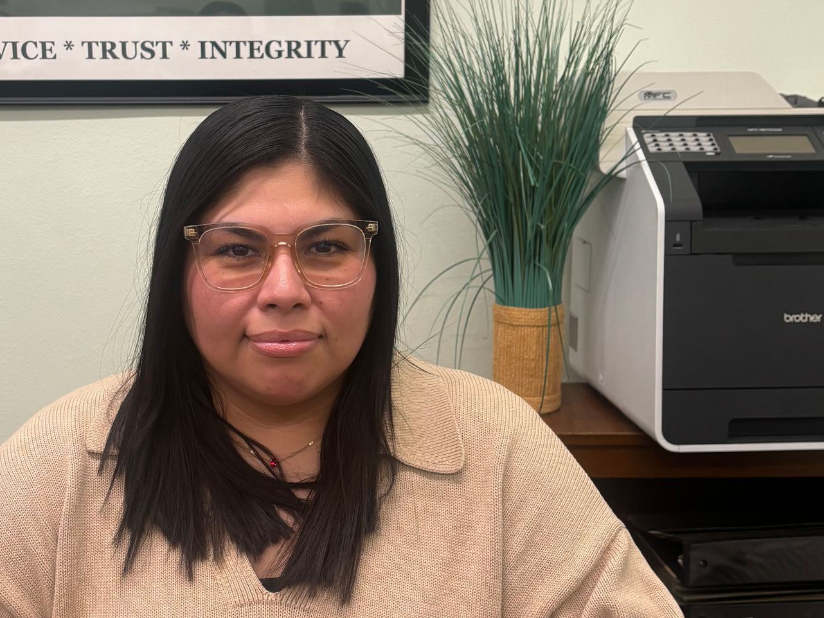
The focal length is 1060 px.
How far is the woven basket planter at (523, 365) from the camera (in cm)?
195.9
